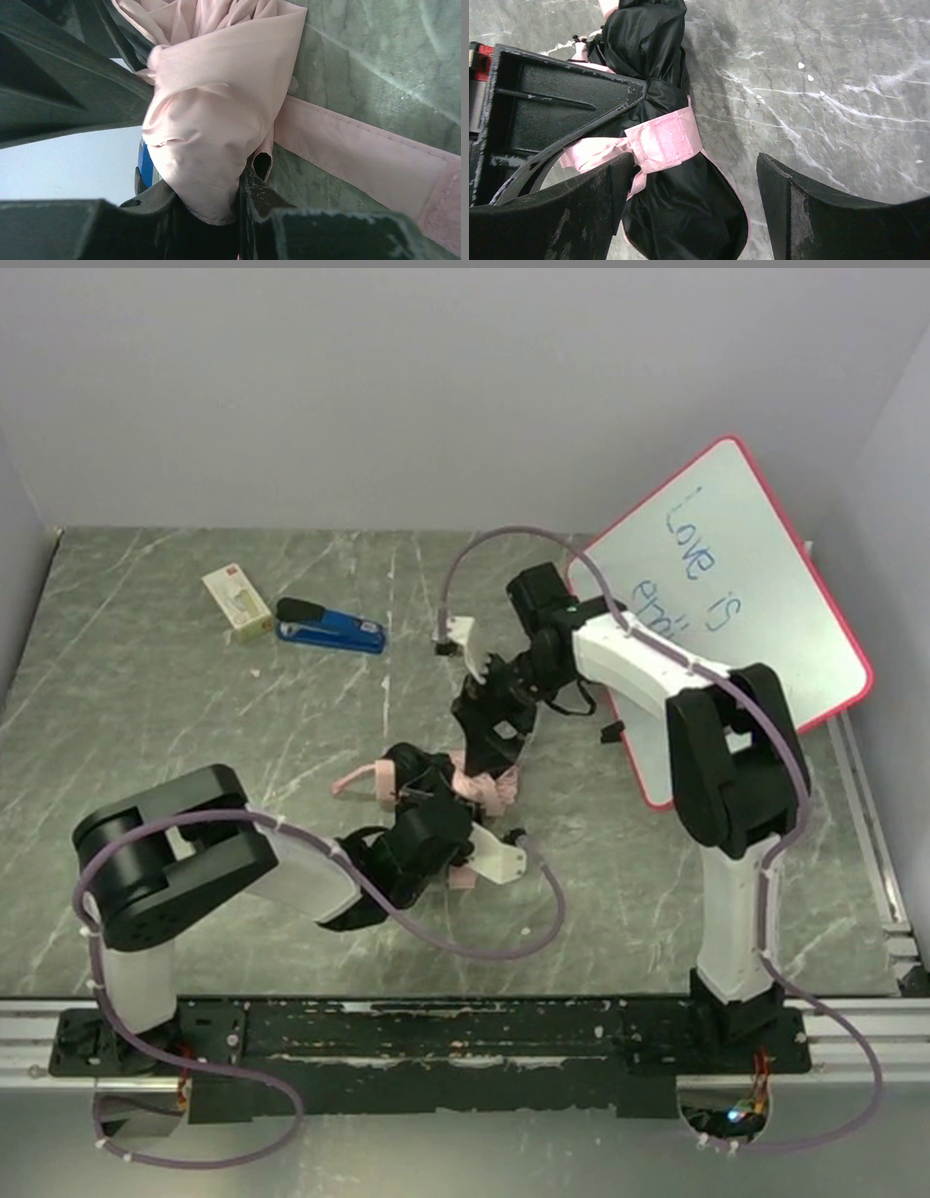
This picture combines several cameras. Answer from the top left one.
How far does the flat pink strap near (369, 157) lie from the point of view of this shot? Use a full sentence. Answer: The distance between the camera and the flat pink strap near (369, 157) comes out to 3.5 inches.
How far does the spot at (411, 138) lie from the point of view of this shot? Use a full sentence. Answer: The distance between the camera and the spot at (411, 138) comes out to 3.0 inches.
How far does the spot at (317, 63) lie from the point of view of this shot? Use a full sentence. Answer: The distance between the camera and the spot at (317, 63) comes out to 3.9 inches.
How far does the spot at (428, 137) lie from the point of view of this shot? Use a full sentence. Answer: The distance between the camera and the spot at (428, 137) comes out to 2.8 inches.
How far does the spot at (131, 112) lie from the point of view of this shot? Use a full sentence. Answer: The distance between the camera and the spot at (131, 112) comes out to 4.1 inches.
